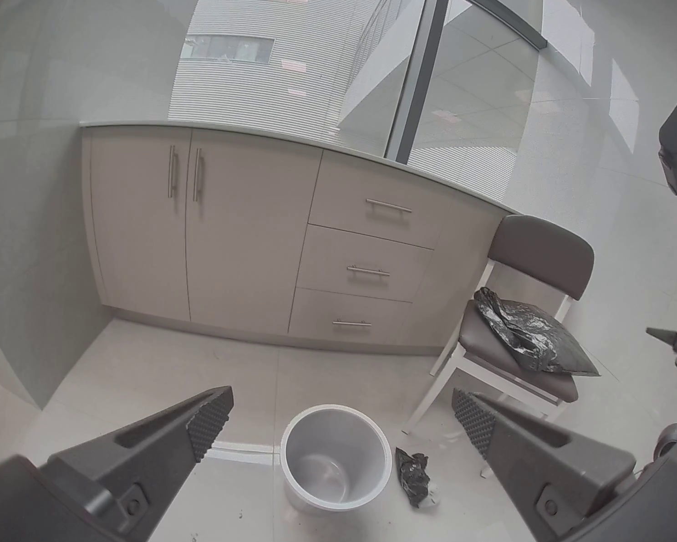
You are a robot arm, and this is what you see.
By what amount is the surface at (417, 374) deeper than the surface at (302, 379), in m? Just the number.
0.154
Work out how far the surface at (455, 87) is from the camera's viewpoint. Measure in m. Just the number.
0.921
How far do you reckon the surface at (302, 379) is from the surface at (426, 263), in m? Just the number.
0.632
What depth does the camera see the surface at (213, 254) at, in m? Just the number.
0.692
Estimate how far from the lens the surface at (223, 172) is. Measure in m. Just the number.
0.589
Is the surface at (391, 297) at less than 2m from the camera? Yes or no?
Yes.
